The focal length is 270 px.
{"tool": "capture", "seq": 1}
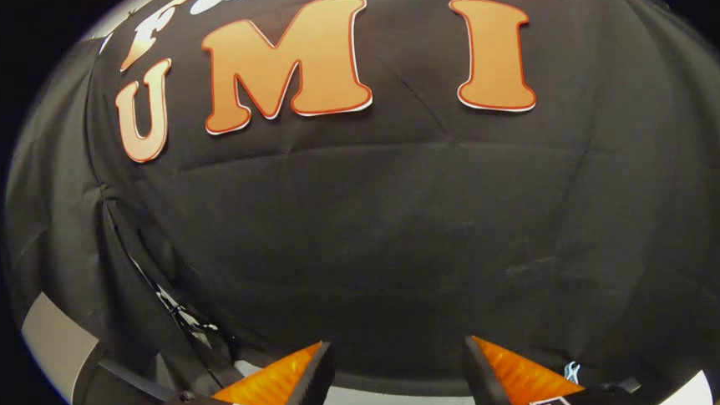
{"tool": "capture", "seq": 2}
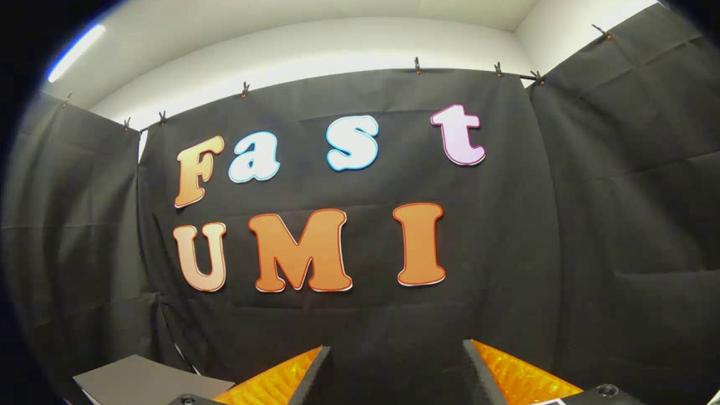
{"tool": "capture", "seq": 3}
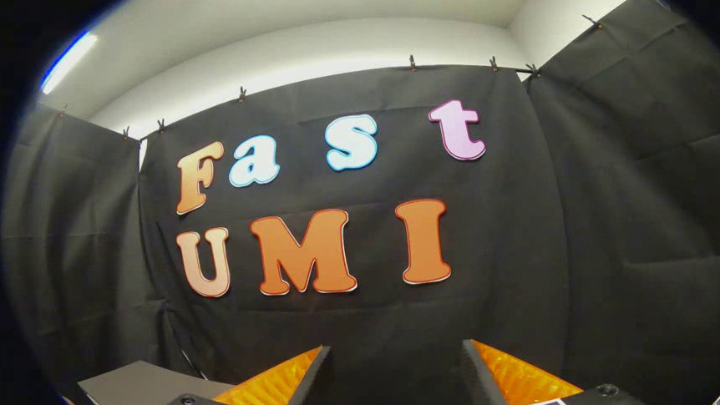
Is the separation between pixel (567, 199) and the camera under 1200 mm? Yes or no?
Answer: yes
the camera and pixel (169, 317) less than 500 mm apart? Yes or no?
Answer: no
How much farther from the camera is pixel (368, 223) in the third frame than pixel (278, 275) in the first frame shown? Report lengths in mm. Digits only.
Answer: 213
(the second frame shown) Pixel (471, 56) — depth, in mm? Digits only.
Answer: 1225
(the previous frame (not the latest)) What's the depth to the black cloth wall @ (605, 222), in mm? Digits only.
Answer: 635
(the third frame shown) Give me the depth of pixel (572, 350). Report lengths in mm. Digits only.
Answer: 631
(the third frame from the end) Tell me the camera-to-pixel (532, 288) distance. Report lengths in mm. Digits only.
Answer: 574
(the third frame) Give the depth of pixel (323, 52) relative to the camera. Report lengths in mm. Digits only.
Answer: 1363
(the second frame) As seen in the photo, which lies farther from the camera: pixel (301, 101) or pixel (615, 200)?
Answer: pixel (301, 101)
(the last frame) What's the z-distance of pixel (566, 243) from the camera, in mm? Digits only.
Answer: 789
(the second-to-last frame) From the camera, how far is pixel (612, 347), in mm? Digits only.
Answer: 467
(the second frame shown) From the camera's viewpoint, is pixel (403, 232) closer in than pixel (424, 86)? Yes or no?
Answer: yes
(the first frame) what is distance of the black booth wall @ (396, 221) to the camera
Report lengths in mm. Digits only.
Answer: 564
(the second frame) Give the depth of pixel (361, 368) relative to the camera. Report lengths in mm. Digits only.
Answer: 834
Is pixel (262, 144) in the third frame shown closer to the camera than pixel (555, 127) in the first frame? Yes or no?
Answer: no
